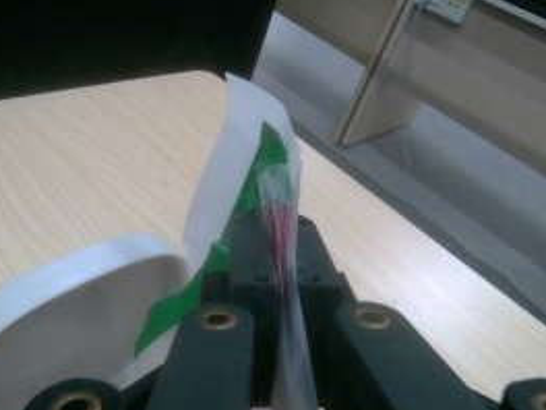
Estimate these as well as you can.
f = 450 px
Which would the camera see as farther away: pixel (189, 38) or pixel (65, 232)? pixel (189, 38)
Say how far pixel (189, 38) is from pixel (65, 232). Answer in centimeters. 98.2 cm
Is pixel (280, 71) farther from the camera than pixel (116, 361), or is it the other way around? pixel (280, 71)
